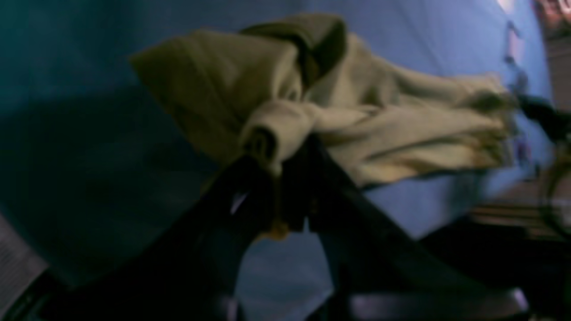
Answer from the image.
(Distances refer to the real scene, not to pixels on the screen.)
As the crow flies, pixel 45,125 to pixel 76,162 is 0.022 m.
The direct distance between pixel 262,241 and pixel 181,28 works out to 0.162 m.
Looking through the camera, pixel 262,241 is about 0.190 m away.
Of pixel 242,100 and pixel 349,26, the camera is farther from pixel 349,26.
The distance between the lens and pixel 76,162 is 0.128 m.
